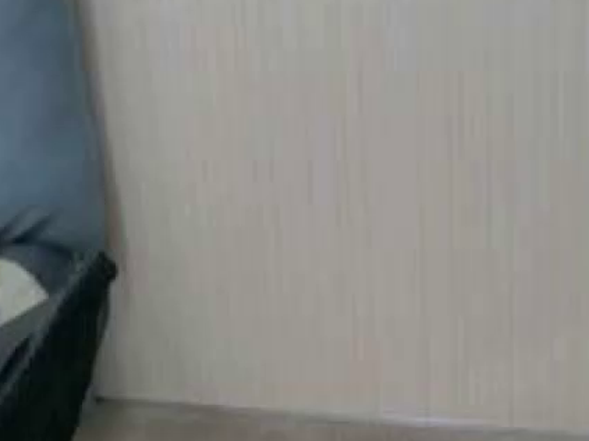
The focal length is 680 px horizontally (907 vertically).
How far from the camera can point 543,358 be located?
1.044 m

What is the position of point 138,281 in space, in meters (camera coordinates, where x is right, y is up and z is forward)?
(-0.283, -0.087, 1.274)

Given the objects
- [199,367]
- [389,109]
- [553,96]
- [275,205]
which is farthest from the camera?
[199,367]

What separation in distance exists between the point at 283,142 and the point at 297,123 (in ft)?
0.114

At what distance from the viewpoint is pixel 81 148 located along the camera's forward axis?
1182 mm

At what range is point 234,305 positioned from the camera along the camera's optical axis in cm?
121.4

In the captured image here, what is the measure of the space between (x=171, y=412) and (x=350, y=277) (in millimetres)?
411

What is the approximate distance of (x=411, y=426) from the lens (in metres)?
1.135

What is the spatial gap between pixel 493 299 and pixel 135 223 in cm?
63.6

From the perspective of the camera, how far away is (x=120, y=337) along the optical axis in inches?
51.85

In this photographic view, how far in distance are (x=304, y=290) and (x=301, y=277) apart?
0.68 inches

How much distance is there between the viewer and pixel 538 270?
102.4cm

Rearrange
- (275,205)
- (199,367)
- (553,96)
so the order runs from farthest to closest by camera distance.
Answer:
(199,367)
(275,205)
(553,96)

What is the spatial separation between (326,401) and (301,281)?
169 millimetres

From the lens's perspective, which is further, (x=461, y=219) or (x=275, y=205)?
(x=275, y=205)

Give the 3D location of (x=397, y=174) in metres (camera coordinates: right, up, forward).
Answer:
(0.164, 0.053, 1.074)

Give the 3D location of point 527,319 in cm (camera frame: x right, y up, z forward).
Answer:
(36.8, -11.7, 104.3)

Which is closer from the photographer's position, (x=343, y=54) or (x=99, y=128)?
(x=343, y=54)

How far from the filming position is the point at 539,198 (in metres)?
1.005

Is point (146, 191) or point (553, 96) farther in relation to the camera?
point (146, 191)

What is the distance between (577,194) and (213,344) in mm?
653

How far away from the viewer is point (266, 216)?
1164 millimetres

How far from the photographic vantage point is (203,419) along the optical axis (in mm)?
1242
